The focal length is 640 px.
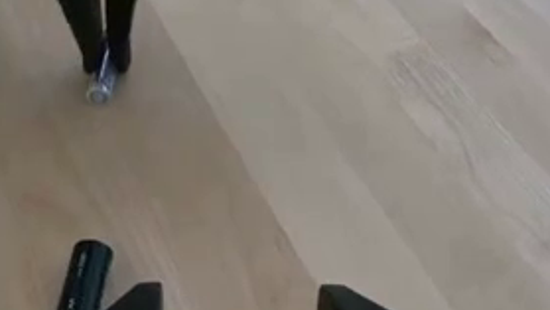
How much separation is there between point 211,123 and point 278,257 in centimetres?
7.0

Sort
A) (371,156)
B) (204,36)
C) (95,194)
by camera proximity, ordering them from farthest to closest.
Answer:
(204,36) → (371,156) → (95,194)

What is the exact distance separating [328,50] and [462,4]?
11.1cm

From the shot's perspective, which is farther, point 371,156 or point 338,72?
point 338,72

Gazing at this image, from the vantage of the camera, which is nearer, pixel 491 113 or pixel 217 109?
pixel 217 109

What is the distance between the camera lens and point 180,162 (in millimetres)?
257

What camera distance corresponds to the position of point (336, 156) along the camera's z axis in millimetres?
284

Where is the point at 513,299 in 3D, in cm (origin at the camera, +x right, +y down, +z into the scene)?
(9.0, 5.5, 25.6)

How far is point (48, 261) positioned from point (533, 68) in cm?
28.1

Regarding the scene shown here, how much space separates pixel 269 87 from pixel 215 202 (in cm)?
7.6

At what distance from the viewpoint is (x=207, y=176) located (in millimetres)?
256

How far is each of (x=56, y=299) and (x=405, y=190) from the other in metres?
0.152

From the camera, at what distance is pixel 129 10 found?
0.261 m

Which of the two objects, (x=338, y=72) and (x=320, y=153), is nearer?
(x=320, y=153)

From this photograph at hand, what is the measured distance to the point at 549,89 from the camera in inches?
14.21

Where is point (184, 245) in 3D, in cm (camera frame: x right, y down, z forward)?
(-3.3, 3.3, 23.0)

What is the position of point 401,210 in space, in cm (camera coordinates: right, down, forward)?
(5.1, 2.3, 27.2)

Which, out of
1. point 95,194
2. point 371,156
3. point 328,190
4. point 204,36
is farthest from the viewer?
point 204,36

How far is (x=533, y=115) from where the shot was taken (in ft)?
1.122

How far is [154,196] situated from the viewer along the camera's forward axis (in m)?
0.241

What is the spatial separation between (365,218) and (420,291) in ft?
0.117

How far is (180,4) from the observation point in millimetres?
328

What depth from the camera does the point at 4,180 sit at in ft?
0.744
